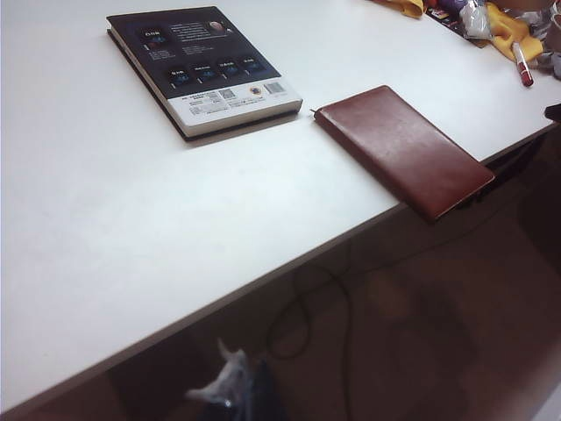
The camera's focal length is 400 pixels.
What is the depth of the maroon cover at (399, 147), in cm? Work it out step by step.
True span ≈ 21.5 cm
Edge pixels: (342, 100), (462, 199)
Apparent span = √((462 - 342)² + (199 - 100)²) = 156 px
Depth = focal length · true span / apparent span = 400 · 21.5 / 156 = 55.1 cm
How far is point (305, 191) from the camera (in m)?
0.475
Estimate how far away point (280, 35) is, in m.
0.687
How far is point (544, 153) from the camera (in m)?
2.014
